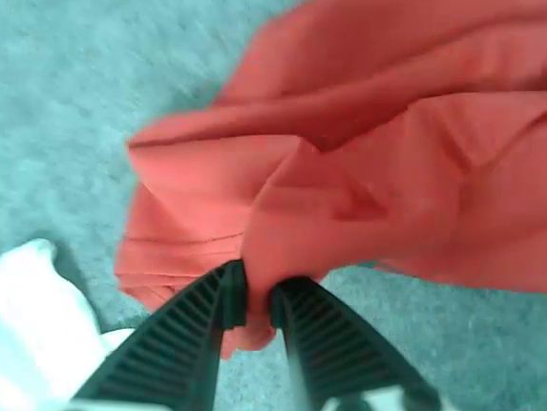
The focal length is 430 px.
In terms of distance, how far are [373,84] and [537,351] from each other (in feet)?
0.495

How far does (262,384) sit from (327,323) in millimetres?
145

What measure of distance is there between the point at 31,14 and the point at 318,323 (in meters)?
0.237

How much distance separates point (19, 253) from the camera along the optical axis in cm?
23.2

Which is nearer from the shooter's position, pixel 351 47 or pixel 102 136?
pixel 351 47

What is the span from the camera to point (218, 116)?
7.40 inches

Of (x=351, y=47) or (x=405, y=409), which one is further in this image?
(x=351, y=47)

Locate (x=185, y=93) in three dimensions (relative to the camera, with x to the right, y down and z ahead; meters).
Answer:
(-0.046, -0.059, 0.227)

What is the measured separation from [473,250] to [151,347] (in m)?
0.141

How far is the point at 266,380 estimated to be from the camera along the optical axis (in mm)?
231

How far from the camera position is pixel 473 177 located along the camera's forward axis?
6.92 inches

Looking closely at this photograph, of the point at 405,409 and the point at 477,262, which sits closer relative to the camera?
the point at 405,409

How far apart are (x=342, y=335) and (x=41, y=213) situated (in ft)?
0.684

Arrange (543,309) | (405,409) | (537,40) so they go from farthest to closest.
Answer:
1. (543,309)
2. (537,40)
3. (405,409)

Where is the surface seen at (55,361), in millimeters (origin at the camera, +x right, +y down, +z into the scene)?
(-116, 83, 234)

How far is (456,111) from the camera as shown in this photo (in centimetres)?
17.3

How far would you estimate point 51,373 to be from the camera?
23.2cm

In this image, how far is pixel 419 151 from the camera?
172 mm

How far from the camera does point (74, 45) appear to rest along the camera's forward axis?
235mm

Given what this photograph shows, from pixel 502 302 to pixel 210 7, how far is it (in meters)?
0.207

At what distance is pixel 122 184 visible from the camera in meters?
0.237

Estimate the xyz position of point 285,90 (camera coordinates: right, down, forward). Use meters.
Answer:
(0.006, -0.051, 0.190)

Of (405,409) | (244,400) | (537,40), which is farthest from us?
(244,400)
